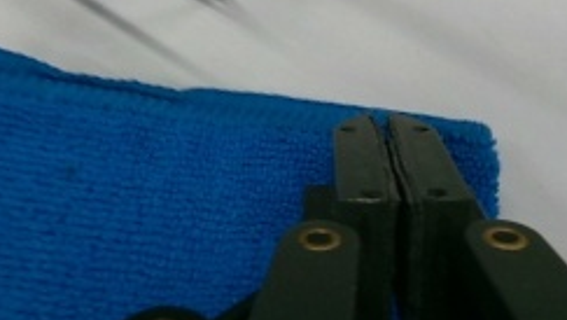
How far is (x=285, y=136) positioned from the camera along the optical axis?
0.12 meters

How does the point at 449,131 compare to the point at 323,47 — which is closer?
the point at 449,131

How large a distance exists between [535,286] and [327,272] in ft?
0.08

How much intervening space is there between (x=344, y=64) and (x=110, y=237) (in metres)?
0.08

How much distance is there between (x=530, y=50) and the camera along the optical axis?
145 millimetres

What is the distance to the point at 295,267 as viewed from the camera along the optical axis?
0.06m

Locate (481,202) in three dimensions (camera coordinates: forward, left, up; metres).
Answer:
(0.106, -0.043, -0.009)

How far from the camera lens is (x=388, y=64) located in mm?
144

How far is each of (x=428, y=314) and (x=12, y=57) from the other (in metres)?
0.12

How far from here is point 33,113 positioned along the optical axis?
0.384 feet

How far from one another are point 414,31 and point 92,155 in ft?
0.32

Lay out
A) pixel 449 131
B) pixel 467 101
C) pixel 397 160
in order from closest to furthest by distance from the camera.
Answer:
pixel 397 160 → pixel 449 131 → pixel 467 101

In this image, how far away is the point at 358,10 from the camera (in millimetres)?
154

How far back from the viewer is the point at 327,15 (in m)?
0.15

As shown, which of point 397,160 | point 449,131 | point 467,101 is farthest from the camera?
point 467,101

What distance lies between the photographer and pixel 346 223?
0.247 feet

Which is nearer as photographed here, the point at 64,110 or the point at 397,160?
the point at 397,160

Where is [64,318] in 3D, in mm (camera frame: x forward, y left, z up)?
(96, 39, -28)

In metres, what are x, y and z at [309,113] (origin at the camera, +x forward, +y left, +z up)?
(0.121, -0.006, 0.011)

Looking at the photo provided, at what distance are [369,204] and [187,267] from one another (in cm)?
4.2

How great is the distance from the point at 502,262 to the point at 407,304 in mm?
21

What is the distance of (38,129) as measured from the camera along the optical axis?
11.5 centimetres

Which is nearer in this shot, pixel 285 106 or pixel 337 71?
pixel 285 106
